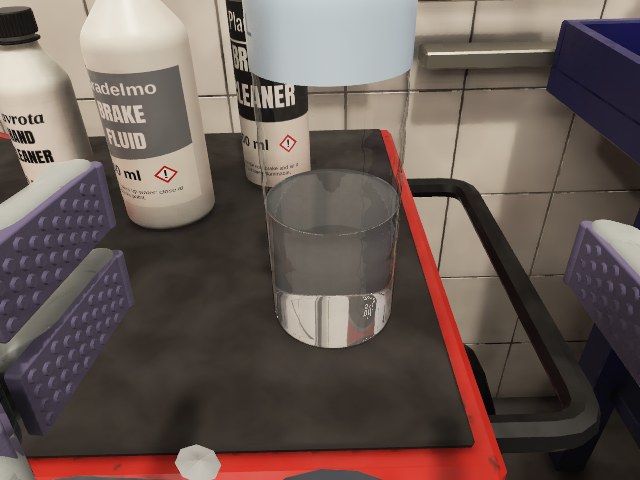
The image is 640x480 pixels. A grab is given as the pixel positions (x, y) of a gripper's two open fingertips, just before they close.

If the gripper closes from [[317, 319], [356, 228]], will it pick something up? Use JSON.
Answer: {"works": false, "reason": "finger_hits_object"}

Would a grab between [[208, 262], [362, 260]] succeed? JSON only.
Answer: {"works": false, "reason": "finger_hits_object"}

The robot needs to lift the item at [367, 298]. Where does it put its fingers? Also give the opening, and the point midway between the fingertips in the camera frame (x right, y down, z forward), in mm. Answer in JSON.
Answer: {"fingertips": [[260, 242], [405, 241]], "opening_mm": 90, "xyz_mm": [8, 1, 305]}

